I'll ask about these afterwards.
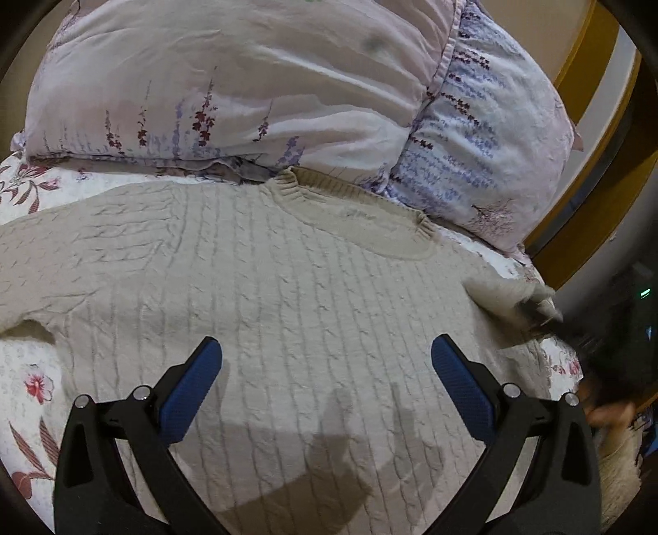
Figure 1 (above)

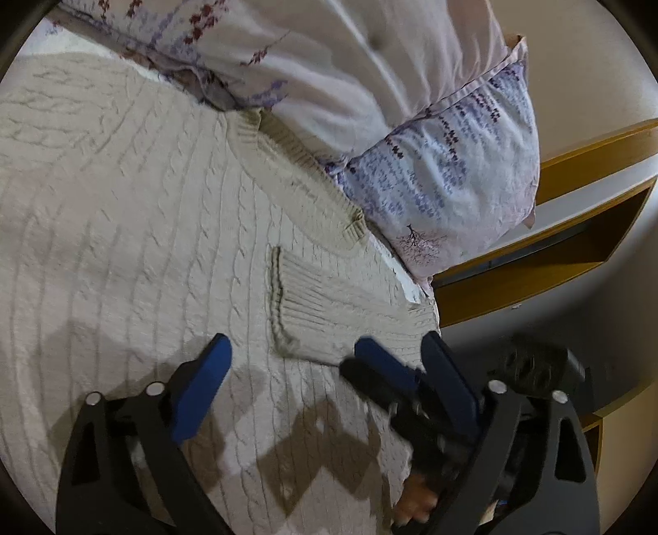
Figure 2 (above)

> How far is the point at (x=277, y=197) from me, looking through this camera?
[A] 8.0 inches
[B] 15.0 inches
A
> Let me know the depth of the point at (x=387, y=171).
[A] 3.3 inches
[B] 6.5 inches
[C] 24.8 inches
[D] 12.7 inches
D
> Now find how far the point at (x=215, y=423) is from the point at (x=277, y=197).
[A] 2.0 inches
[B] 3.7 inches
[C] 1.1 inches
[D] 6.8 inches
D
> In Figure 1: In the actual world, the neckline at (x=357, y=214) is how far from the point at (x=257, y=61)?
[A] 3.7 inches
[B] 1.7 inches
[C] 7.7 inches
C
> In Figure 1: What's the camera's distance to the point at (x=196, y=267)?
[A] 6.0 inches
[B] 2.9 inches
A
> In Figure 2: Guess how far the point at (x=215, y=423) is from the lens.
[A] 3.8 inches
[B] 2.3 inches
A
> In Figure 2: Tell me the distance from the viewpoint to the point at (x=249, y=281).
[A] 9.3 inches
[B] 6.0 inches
B
